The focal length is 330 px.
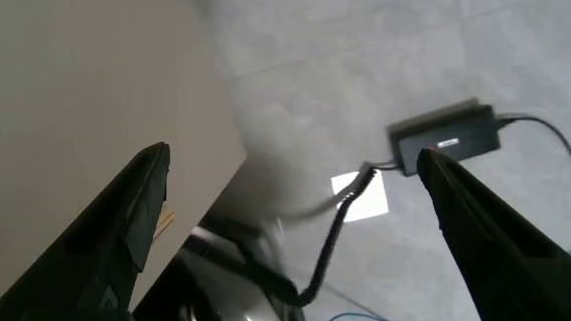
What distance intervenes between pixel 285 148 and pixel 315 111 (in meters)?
0.106

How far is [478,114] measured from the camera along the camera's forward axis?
2.281 ft

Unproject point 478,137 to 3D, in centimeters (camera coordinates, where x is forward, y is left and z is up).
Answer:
(69.7, -39.8, 4.8)

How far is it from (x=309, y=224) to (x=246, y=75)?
373 millimetres

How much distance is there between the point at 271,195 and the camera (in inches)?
30.56

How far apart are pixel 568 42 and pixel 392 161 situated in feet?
1.395

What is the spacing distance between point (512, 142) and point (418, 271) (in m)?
0.362

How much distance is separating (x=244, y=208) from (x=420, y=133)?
423 millimetres

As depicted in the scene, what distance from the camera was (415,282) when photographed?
81.8cm

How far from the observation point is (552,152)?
29.76 inches

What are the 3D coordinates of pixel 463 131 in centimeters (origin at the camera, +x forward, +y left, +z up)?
(69.4, -36.5, 6.0)

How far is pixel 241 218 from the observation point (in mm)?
787

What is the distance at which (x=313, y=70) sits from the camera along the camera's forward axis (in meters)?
0.710

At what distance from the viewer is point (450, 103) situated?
2.405 feet

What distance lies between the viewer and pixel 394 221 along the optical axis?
0.782 meters

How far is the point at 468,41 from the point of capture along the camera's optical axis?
70.5cm

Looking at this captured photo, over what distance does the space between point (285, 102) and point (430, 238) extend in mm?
469

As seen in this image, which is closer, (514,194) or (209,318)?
(209,318)

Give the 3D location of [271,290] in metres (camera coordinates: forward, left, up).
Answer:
(0.571, 0.025, -0.226)
